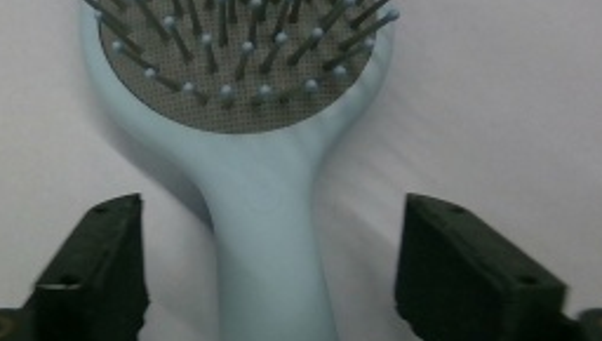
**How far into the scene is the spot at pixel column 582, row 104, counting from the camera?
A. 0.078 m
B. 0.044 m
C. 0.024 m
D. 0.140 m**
D

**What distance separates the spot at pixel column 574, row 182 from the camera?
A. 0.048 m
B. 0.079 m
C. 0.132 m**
C

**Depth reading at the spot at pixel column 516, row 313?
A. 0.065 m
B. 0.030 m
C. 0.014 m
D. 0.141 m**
A

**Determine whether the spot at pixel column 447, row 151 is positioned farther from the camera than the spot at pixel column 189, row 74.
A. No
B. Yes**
B

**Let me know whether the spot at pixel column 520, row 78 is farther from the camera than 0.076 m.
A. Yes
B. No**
A

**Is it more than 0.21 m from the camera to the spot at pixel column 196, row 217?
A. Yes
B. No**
B

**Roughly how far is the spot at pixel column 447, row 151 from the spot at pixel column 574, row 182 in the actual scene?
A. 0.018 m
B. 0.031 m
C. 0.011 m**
B

